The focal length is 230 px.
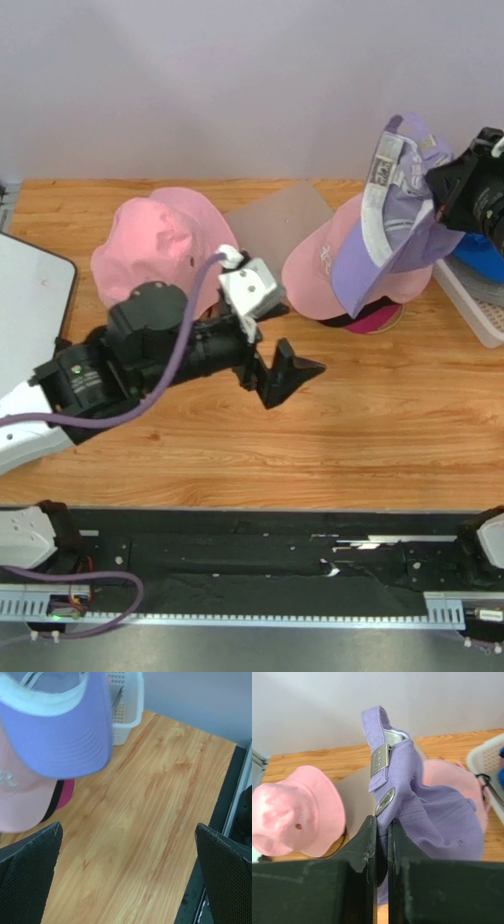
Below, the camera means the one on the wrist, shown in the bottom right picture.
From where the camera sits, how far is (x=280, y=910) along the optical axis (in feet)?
0.100

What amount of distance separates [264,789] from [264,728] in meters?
0.392

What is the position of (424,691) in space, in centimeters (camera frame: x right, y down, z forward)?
(12.1, -27.2, 56.8)

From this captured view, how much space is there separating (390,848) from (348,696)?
1.997 ft

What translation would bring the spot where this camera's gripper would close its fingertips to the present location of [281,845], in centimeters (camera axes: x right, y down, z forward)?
(-22.5, 9.3, 37.5)

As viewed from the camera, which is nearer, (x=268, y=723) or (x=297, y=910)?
(x=297, y=910)

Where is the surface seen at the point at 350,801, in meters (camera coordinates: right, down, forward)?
(-0.085, 0.009, 0.713)

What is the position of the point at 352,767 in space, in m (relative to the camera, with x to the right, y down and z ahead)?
(-0.086, -0.104, 0.778)

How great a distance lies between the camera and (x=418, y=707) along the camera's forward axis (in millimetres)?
621

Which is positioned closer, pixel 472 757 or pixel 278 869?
pixel 278 869

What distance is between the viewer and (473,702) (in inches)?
22.77

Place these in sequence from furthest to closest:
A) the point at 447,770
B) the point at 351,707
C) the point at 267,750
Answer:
the point at 267,750 > the point at 351,707 > the point at 447,770

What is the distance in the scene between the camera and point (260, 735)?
32.97 inches

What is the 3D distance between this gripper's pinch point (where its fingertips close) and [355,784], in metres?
0.596

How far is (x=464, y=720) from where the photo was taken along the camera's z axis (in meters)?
0.638

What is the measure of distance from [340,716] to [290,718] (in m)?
0.174

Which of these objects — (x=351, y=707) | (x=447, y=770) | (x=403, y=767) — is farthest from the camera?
(x=351, y=707)

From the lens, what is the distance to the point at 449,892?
3.1cm

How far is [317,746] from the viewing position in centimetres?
85.5

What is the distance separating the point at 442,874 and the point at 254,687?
765 mm

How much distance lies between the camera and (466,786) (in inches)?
14.98

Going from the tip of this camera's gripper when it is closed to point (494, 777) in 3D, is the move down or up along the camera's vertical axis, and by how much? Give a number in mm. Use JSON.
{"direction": "up", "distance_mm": 66}

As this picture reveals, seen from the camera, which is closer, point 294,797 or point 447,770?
point 447,770

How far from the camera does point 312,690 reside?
61.5 cm

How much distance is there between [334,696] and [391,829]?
1.974 feet

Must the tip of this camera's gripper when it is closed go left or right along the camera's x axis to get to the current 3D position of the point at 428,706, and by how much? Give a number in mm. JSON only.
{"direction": "right", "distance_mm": 135}

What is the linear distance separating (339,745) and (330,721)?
12.5cm
